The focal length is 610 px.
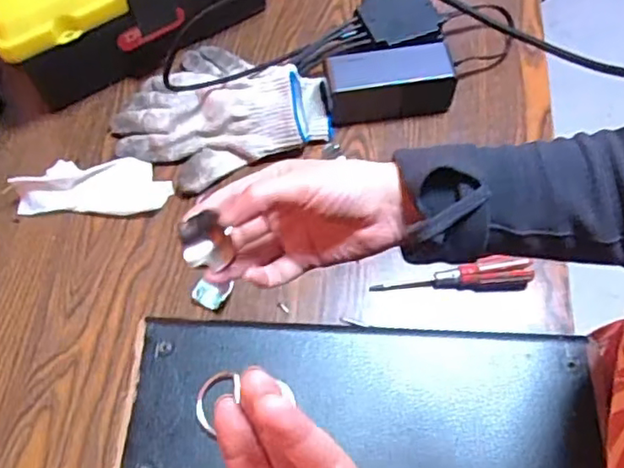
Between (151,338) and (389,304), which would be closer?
(151,338)

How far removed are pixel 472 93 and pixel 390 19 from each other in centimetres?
11.7

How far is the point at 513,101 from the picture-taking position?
2.119 feet

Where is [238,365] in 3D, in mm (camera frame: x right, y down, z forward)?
(-37, 66, 303)

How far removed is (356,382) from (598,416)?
0.383 feet

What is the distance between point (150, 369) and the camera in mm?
303

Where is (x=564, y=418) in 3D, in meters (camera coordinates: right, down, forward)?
(0.121, 0.089, 0.295)

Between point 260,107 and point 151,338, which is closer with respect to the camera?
point 151,338

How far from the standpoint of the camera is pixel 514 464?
0.286 metres

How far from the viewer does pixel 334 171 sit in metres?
0.353

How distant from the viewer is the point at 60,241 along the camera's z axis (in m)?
0.570

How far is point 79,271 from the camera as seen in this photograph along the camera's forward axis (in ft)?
1.817

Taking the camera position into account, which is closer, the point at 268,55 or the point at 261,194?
the point at 261,194

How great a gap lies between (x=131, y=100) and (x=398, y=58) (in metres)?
0.277

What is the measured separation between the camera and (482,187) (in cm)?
34.0

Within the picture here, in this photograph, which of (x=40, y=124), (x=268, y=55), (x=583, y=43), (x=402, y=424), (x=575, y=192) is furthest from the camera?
(x=583, y=43)

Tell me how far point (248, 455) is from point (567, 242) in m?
0.228

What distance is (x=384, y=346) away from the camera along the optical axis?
1.019ft

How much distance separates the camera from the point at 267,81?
0.612 meters

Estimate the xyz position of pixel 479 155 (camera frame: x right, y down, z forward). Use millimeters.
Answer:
(97, -45, 355)

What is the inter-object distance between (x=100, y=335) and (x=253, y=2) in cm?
43.5

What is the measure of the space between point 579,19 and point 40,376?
164.7cm

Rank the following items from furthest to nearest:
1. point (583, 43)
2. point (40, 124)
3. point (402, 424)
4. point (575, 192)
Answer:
point (583, 43) > point (40, 124) > point (575, 192) > point (402, 424)
